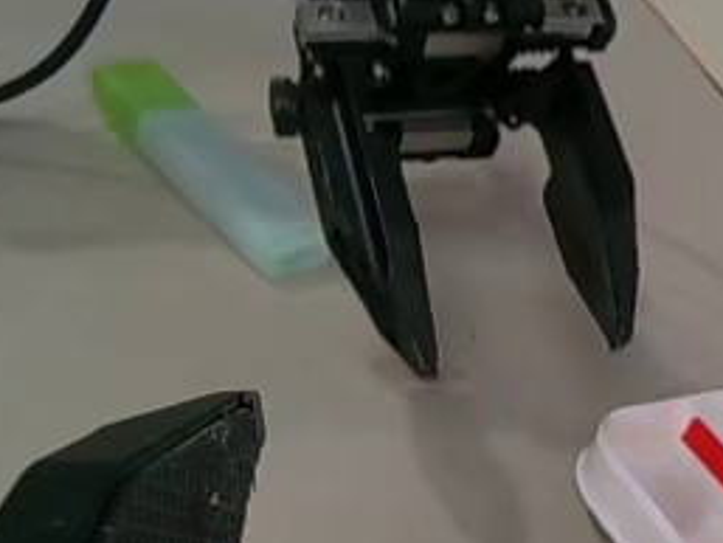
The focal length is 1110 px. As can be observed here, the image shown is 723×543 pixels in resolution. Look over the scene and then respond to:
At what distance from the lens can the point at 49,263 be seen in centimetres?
34.1

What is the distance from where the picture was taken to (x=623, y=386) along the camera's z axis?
339 millimetres

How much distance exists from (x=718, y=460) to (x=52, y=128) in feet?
0.824

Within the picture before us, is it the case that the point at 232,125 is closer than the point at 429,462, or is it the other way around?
the point at 429,462

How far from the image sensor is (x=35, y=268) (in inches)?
13.35

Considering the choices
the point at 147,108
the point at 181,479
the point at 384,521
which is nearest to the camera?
the point at 181,479

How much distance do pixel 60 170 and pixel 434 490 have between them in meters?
0.178

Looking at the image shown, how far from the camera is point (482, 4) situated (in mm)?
266

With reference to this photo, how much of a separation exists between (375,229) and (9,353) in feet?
0.345

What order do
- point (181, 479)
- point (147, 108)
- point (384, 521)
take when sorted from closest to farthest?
point (181, 479) < point (384, 521) < point (147, 108)

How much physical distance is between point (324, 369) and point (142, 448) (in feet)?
0.778

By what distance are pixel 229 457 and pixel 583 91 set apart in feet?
0.692

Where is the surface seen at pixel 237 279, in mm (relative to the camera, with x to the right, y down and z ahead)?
(-36, 3, 349)

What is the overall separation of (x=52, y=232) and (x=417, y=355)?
0.478 ft

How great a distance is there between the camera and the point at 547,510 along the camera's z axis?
0.282m

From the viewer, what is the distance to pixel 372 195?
0.271 meters

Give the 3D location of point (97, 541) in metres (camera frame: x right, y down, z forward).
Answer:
(-0.016, 0.017, 0.072)

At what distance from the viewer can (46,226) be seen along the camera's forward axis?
357 millimetres

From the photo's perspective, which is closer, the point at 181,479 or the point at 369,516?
the point at 181,479

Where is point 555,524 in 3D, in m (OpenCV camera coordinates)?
(0.049, 0.065, 0.278)

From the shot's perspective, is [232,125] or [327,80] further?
[232,125]

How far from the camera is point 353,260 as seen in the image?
0.274 metres

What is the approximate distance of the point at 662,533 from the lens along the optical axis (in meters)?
0.259
